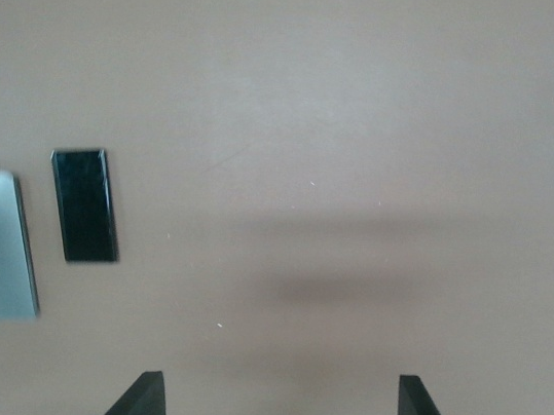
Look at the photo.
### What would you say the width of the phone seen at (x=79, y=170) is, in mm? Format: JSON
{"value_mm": 76}

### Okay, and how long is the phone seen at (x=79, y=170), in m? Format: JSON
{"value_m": 0.156}

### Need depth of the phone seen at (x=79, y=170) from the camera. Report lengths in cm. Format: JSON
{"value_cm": 54.1}

